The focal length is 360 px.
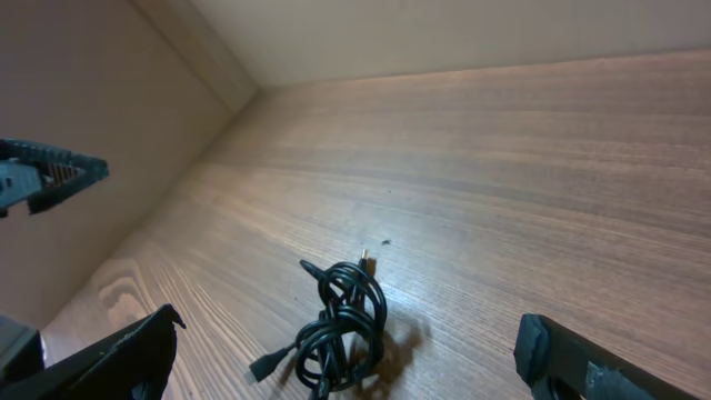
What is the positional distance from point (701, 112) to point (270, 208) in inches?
21.68

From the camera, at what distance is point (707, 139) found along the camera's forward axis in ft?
1.045

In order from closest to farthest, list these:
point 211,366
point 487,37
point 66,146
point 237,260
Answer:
point 211,366 < point 487,37 < point 237,260 < point 66,146

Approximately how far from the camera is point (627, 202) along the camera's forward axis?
0.320 m

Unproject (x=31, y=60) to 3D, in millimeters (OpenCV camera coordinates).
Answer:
(-631, -273, 704)

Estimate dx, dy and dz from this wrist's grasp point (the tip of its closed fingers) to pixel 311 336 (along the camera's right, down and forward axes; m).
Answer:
(-0.035, 0.086, 0.224)

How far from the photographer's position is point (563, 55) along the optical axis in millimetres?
467

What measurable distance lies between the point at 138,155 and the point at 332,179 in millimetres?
562

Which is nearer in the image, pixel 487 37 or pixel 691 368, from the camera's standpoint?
pixel 691 368

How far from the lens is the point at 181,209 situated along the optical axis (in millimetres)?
799

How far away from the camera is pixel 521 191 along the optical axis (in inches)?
15.06

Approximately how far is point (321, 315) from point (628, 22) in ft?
1.504

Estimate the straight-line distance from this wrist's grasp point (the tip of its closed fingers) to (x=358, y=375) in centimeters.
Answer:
26.7

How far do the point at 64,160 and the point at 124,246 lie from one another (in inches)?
23.88

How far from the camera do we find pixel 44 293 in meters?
0.780

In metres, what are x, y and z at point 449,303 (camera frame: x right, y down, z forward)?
(0.094, 0.101, 0.347)

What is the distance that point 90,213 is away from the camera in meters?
0.810

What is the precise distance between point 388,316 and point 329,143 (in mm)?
360

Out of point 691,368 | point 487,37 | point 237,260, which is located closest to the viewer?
point 691,368

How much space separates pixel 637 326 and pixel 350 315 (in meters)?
0.222

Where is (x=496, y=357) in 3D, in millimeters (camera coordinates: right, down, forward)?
(120, 131, 297)

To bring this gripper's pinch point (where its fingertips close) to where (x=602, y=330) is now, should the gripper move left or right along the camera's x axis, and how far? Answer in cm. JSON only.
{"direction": "right", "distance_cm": 19.1}

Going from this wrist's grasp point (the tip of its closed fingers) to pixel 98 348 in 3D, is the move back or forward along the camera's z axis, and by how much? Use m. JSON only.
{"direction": "back", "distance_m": 0.025}

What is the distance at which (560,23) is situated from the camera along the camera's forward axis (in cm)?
43.9

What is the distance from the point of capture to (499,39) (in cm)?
50.2

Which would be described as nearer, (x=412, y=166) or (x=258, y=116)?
(x=412, y=166)
